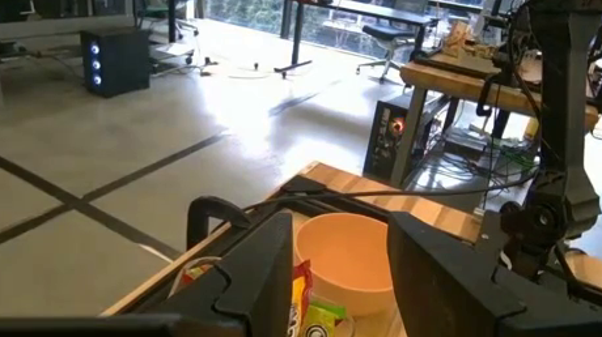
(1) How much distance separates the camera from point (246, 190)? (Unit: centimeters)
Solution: 239.3
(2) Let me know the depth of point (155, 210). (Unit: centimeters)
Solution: 210.7
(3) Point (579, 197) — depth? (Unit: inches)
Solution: 20.0
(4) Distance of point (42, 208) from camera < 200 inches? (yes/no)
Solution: Yes
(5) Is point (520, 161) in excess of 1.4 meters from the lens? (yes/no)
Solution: Yes
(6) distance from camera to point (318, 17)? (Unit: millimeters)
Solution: 4890
